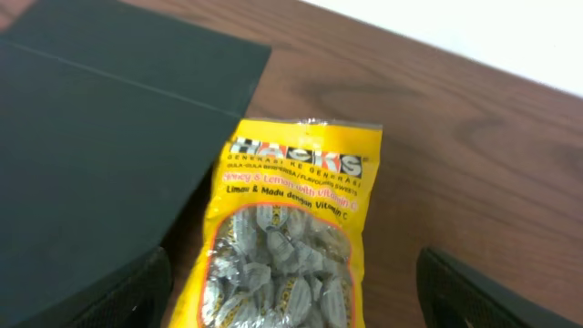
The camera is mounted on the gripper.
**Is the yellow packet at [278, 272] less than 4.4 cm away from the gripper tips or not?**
nope

